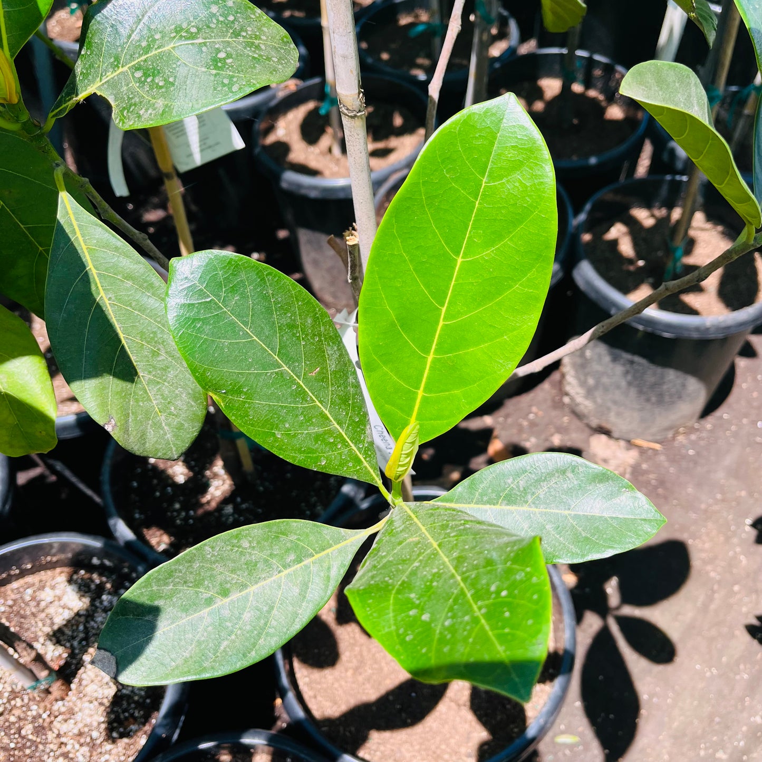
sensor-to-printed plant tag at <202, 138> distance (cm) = 76.8
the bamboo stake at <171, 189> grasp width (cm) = 1.2
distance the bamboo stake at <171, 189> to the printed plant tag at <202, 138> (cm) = 4.4
